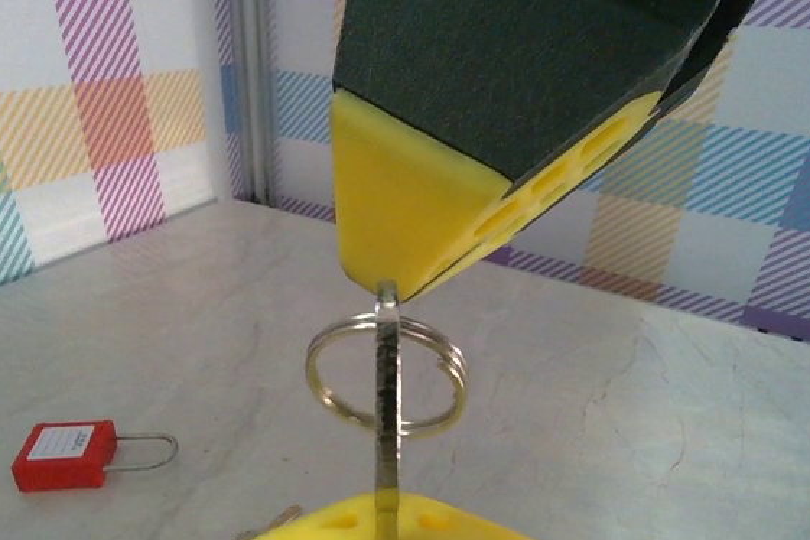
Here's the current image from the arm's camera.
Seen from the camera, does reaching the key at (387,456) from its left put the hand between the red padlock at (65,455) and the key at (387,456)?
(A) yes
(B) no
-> (A)
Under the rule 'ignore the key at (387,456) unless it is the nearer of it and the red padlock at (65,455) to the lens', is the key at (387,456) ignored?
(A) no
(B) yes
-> (A)
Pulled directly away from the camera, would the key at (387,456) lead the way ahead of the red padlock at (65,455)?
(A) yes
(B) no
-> (B)
